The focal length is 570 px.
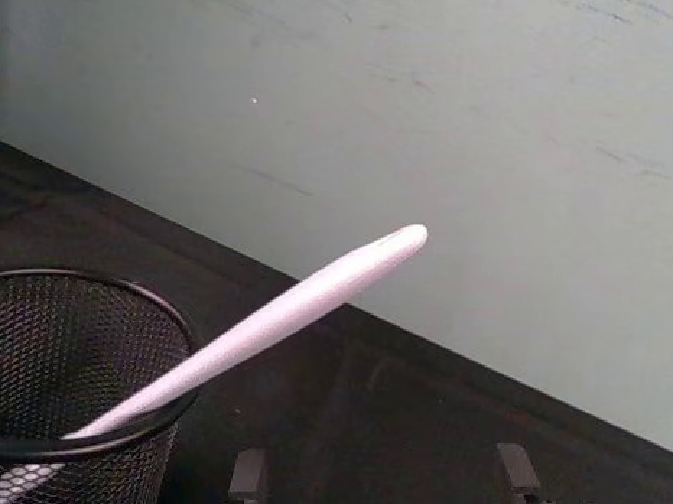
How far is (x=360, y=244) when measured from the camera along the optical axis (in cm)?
77.8

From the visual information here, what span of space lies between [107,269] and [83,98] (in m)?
0.551

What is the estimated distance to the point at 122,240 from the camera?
16.59 inches

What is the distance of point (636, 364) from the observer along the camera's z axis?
719 millimetres

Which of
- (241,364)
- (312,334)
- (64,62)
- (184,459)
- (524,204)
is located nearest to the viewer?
(184,459)

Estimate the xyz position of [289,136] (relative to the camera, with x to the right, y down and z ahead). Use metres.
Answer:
(-0.062, -0.153, 0.754)

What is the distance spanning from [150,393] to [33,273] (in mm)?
72

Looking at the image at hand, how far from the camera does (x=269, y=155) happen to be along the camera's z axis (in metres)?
0.772

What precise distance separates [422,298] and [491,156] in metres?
0.213

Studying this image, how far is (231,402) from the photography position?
1.054 feet

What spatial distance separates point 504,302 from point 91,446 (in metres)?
0.662

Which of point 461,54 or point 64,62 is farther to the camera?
point 64,62

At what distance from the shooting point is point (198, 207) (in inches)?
33.02

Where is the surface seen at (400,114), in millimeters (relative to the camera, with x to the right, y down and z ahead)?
(79, -168, 699)

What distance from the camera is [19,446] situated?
5.47 inches

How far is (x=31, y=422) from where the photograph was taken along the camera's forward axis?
8.72 inches

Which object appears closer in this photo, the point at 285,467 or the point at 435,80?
the point at 285,467

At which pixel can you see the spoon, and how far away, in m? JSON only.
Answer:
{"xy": [292, 318], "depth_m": 0.141}
